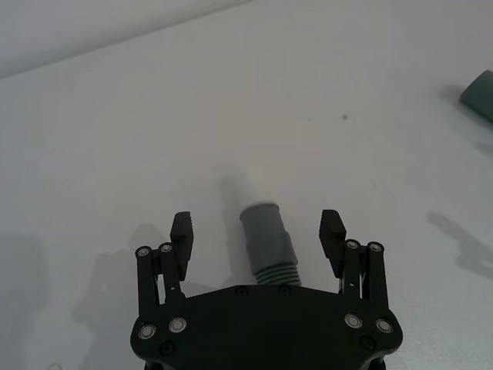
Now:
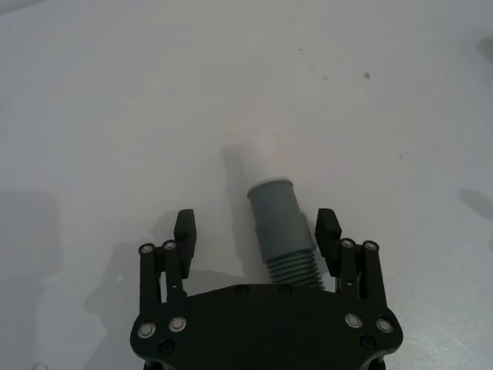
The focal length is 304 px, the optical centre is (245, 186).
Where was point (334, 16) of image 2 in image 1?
[314, 76]
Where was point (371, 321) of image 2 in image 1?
on the gripper
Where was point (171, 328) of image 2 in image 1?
on the gripper
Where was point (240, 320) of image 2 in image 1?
on the gripper
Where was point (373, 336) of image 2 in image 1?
on the gripper
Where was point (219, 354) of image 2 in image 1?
on the gripper
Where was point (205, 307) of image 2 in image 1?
on the gripper
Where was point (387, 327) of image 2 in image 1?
on the gripper
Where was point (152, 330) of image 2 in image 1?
on the gripper
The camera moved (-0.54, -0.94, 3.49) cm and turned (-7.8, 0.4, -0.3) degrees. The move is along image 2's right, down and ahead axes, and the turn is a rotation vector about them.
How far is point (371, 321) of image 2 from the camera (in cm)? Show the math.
Match in image 1: it moves with the camera, so can't triangulate
Depth by eye ≈ 10.4 cm
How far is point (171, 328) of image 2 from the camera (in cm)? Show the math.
Match in image 1: it moves with the camera, so can't triangulate
Depth by eye ≈ 10.2 cm
